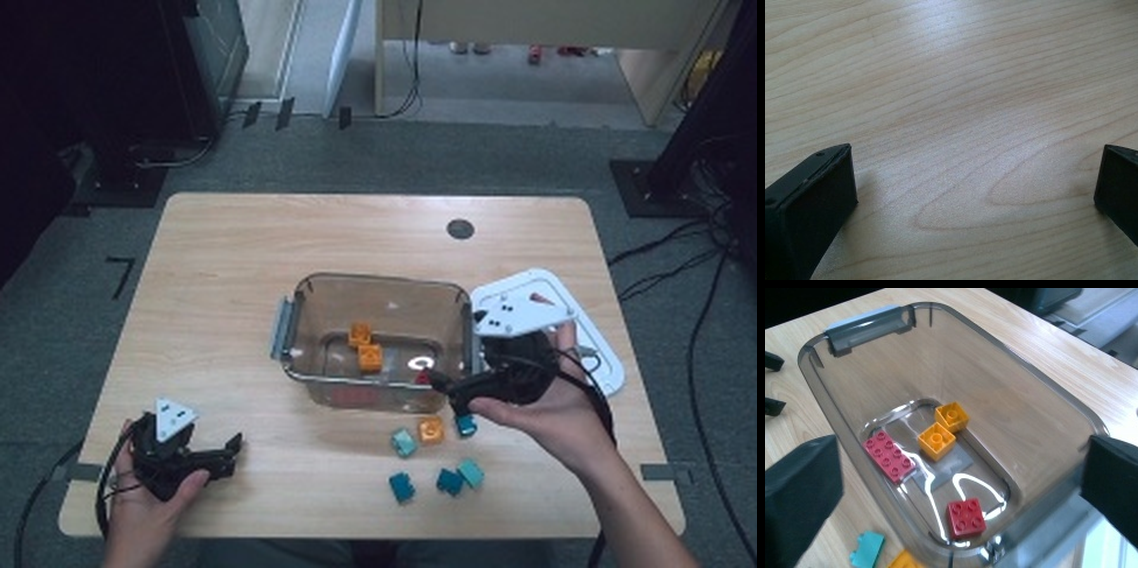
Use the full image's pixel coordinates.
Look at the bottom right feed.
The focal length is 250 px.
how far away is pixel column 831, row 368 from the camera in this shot Around 24.6 cm.
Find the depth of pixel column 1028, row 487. Around 28.6 cm.
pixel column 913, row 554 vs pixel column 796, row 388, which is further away Pixel column 796, row 388.
